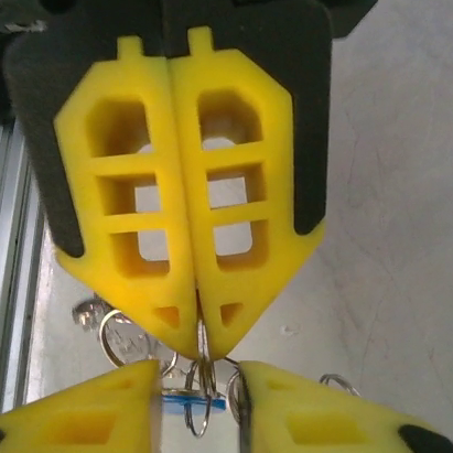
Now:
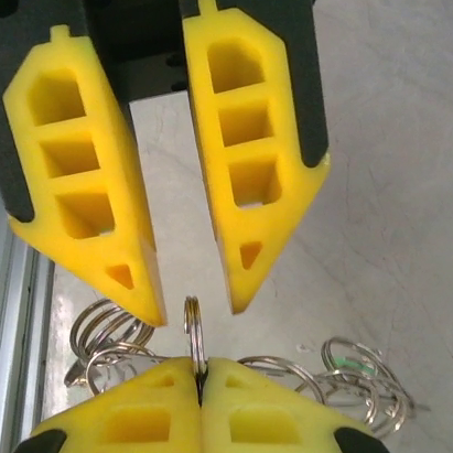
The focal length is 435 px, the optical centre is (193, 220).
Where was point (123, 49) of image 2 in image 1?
moved
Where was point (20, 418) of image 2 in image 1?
[4, 375]
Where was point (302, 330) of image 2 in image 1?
[288, 312]
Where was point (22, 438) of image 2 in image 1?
[6, 394]
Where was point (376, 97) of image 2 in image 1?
[394, 70]
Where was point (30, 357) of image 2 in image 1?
[15, 315]
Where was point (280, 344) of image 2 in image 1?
[265, 324]
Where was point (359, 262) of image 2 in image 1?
[353, 249]
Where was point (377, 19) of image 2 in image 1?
out of view
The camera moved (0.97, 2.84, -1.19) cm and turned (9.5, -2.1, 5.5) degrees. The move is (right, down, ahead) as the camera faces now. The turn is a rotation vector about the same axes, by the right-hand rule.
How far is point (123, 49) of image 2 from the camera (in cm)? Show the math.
Same point in image 1: it moved, so can't triangulate
Depth by eye: about 11.9 cm
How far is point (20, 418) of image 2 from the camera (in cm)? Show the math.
Same point in image 1: (4, 375)
Lens distortion: small
Corrected for the turn = (4, 375) rotated by (-9.5, 2.1, -5.5) degrees = (29, 477)
Parallax in y = 477 - 418 = 59 px
Pixels from centre = 477 - 220 = 257 px
Depth = (focal length * move down - pixels from centre * move ahead) / parallax = (435 * 2.84 - 257 * (-1.19)) / 59 = (1235.4 - (-305.83)) / 59 = 1541.23 / 59 = 26.1 cm
